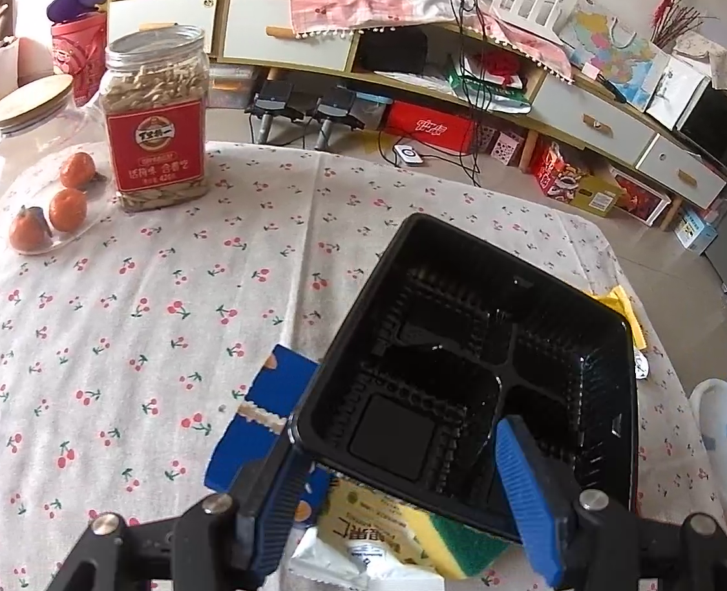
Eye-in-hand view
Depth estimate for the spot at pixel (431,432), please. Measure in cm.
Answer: 13.0 cm
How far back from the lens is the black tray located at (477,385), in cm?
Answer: 12.9 cm
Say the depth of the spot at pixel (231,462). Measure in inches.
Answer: 6.9 in
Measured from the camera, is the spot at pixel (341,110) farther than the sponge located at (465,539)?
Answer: yes
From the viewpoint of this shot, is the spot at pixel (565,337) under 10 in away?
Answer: yes
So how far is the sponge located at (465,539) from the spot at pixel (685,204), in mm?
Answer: 1886 mm
